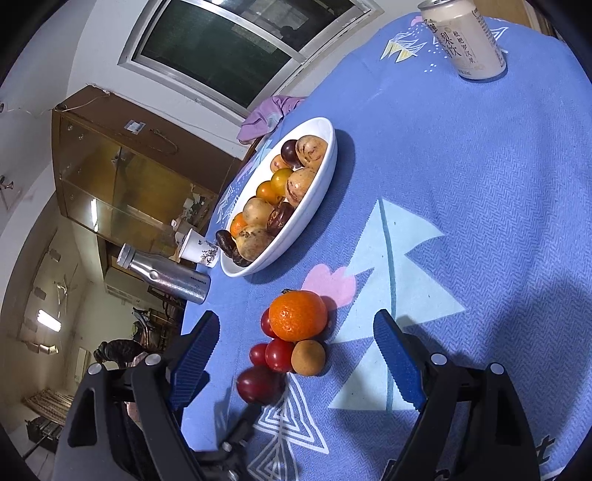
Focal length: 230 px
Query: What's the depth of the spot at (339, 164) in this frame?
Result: Depth: 9.9 inches.
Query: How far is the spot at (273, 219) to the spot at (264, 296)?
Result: 3.7 inches
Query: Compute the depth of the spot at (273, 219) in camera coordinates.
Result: Close to 10.1 inches.
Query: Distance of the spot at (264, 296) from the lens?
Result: I'd estimate 10.6 inches.
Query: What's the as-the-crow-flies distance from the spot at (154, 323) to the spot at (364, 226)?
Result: ~150.4 inches
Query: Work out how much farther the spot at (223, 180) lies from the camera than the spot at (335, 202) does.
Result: Around 42.8 inches, I think.
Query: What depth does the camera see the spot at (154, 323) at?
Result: I'd say 117.1 inches.
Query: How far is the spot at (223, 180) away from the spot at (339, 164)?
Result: It comes to 48.5 inches.
